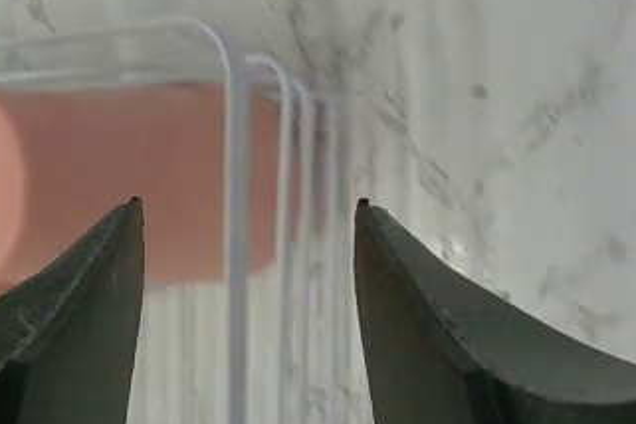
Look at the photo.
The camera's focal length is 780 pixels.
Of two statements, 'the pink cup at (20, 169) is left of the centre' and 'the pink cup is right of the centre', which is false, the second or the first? the second
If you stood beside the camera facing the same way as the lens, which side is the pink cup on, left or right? left
